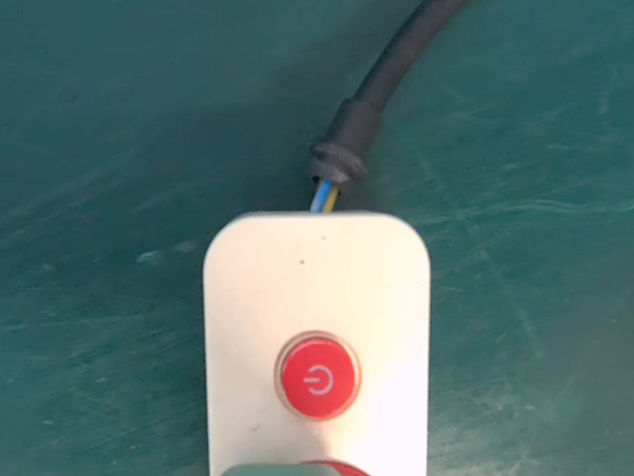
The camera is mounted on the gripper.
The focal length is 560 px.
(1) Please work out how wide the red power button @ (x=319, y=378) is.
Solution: 0.015m.
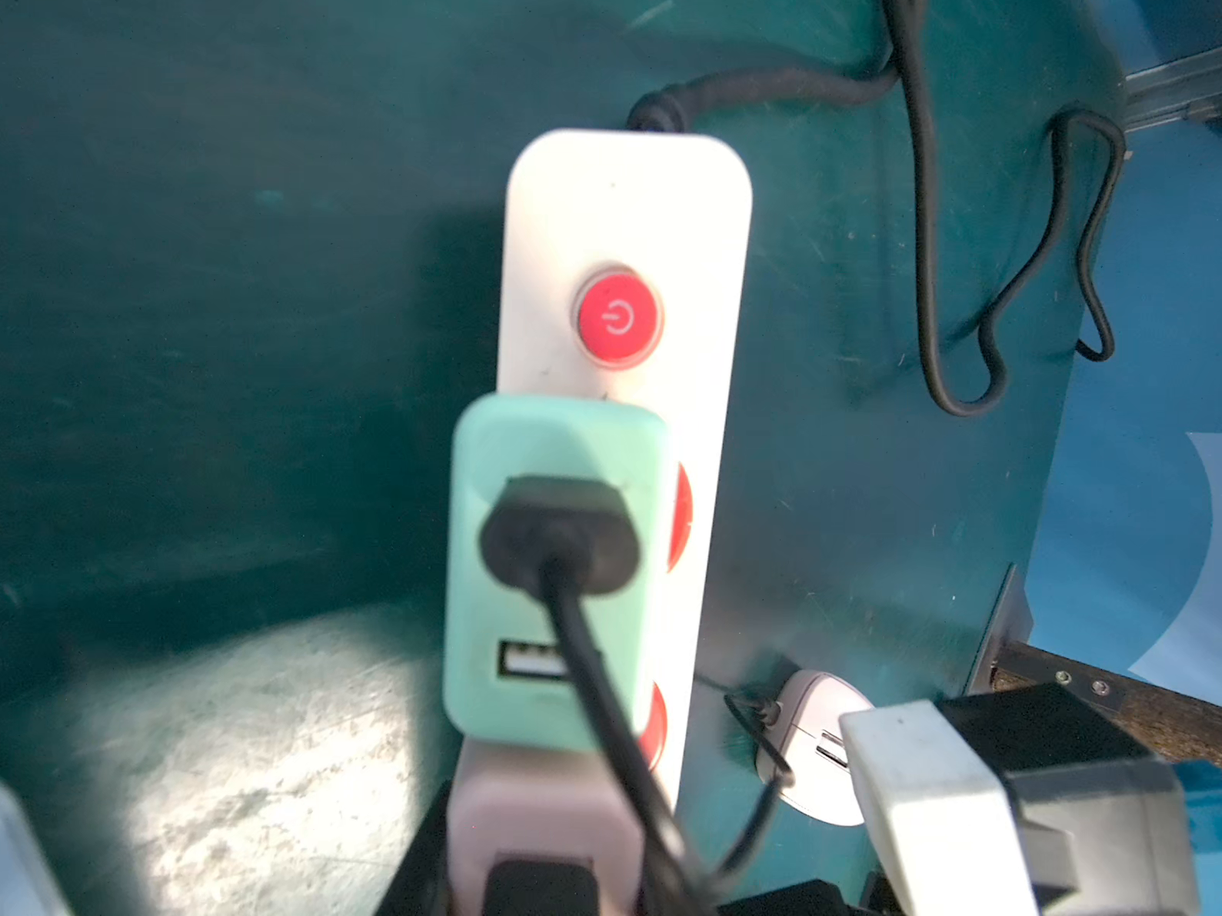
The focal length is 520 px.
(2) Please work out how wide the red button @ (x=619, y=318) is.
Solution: 0.014m.
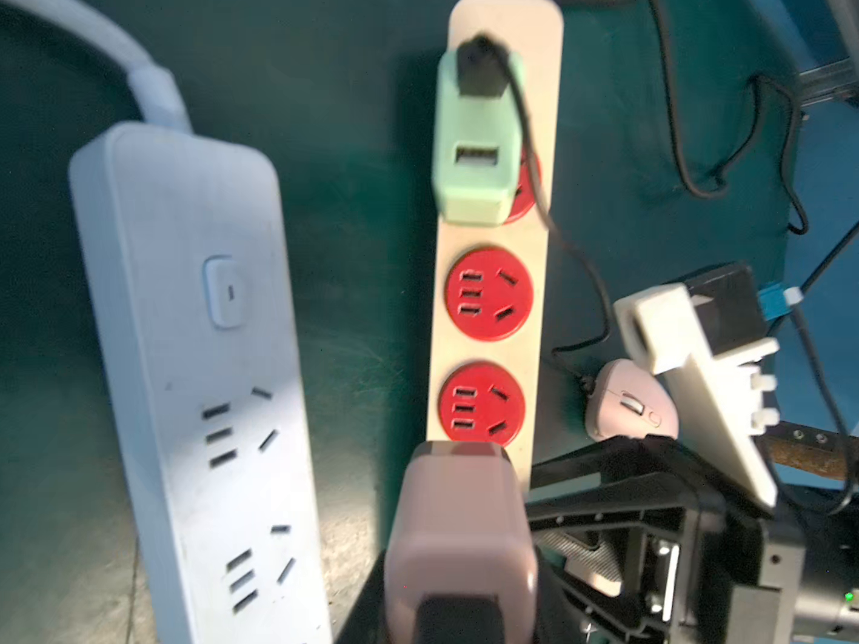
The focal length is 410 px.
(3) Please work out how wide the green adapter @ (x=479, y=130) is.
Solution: 0.029m.
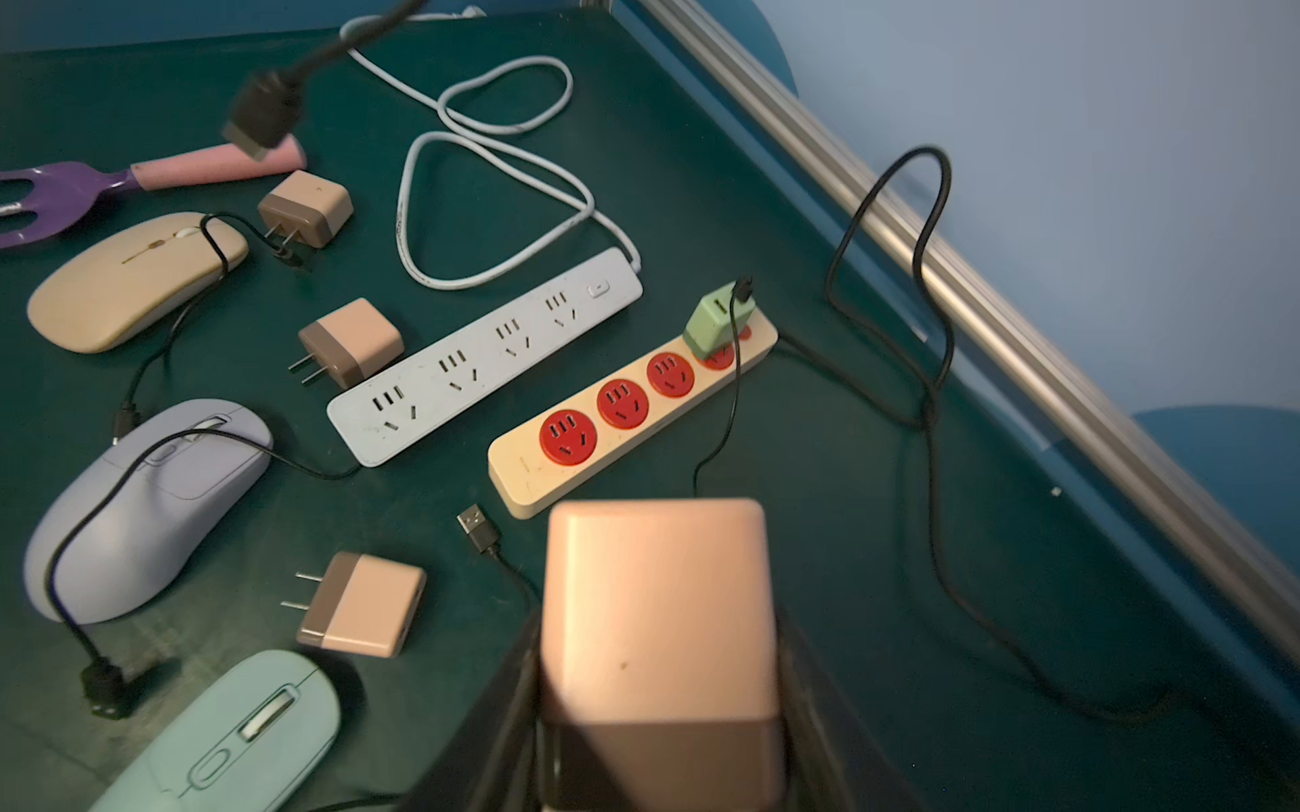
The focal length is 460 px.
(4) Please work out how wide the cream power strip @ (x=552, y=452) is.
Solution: 0.051m.
